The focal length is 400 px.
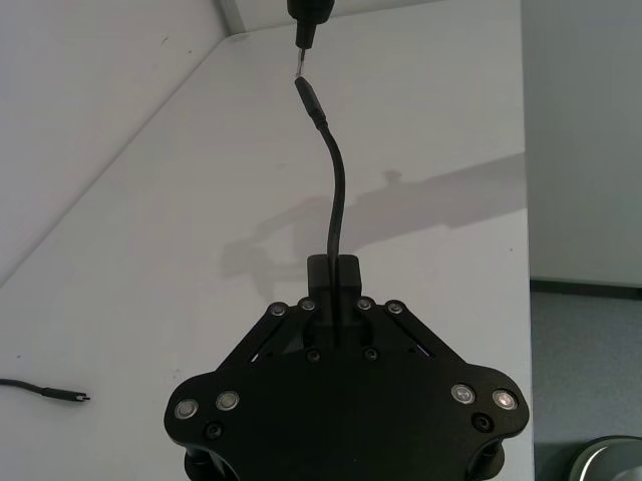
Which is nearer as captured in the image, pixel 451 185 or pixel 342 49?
pixel 451 185

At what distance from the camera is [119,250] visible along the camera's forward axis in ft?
1.367

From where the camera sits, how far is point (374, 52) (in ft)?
1.890

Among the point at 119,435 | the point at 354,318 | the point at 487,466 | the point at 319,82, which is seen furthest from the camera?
the point at 319,82

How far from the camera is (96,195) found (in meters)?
0.503

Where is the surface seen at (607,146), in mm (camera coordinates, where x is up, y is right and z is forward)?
(186, 558, 758)

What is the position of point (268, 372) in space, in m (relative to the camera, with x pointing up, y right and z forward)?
(-0.035, -0.014, 0.107)

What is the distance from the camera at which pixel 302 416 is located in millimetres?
95

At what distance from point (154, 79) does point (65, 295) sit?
412mm

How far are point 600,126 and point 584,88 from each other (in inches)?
3.39

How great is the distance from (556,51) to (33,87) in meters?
0.795

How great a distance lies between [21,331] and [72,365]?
85 millimetres

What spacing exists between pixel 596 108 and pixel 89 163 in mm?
857

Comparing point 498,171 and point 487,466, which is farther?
point 498,171

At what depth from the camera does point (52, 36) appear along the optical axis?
0.480 m

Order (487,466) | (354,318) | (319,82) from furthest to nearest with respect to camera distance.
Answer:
(319,82), (354,318), (487,466)

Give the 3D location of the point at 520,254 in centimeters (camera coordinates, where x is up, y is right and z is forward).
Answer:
(-0.9, 15.0, 29.5)

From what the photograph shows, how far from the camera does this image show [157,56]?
651 mm

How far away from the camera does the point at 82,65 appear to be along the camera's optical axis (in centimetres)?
52.0

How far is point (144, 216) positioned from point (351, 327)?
371mm

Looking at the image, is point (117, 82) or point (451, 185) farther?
point (117, 82)

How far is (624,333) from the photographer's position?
0.959 meters

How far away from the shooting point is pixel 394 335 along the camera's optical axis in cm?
13.5
